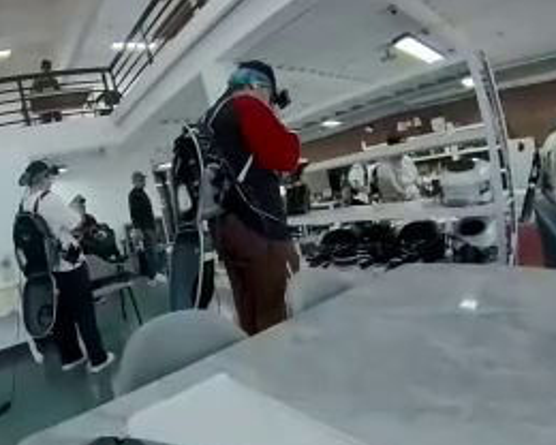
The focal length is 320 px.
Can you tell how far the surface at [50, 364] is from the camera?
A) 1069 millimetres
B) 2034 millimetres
B
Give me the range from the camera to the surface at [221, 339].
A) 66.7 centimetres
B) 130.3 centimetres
A
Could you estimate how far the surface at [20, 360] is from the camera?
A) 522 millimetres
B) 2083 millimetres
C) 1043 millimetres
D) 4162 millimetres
B
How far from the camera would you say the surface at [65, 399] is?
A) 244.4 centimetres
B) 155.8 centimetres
B
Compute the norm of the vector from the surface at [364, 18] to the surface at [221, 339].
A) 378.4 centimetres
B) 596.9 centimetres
A
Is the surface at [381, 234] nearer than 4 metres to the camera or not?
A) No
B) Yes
B
